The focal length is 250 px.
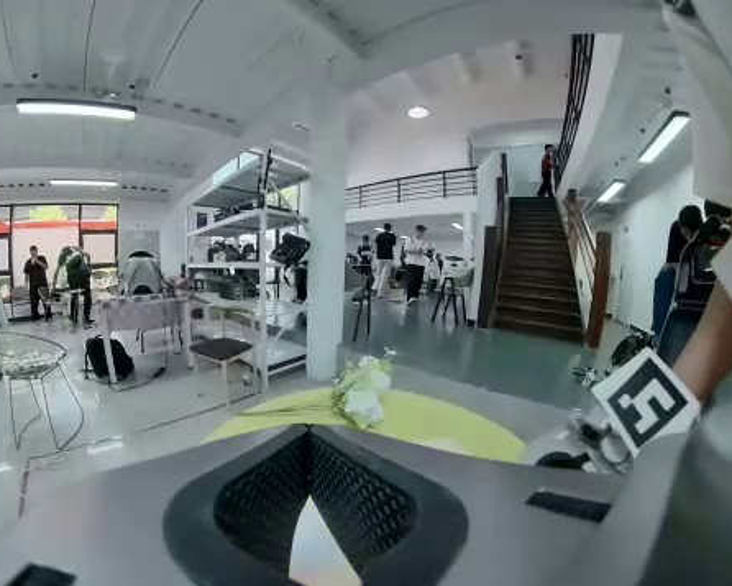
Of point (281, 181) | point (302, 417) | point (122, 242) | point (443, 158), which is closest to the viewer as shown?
point (302, 417)

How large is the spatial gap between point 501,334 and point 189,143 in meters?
4.99

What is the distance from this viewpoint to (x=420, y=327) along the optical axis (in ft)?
9.91

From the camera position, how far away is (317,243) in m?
1.97

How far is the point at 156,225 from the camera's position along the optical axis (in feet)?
13.52

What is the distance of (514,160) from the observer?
6.63m

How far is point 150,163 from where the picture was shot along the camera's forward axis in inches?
114.42

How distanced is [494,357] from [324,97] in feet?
8.87

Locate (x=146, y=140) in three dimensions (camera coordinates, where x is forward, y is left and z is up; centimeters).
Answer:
(230.1, 292.1, 223.0)

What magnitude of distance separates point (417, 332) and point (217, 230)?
2.53 m

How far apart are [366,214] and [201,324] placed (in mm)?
6498

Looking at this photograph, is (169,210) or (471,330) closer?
(471,330)

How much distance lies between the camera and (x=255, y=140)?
255.6 centimetres

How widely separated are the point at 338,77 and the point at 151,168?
11.688 ft

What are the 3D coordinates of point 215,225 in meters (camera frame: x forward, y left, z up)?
(2.090, 1.439, 0.682)

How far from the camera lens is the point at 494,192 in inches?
173.05

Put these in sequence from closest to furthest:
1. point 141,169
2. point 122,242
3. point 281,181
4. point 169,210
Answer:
point 281,181 → point 141,169 → point 122,242 → point 169,210

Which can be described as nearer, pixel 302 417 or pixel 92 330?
pixel 302 417

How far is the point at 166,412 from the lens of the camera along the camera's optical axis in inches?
49.58

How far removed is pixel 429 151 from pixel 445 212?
185.4 centimetres

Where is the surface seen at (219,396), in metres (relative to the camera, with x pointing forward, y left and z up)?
(1.610, 1.115, -0.817)

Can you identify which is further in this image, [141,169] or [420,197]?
[420,197]

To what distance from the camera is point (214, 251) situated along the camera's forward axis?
2.46 meters
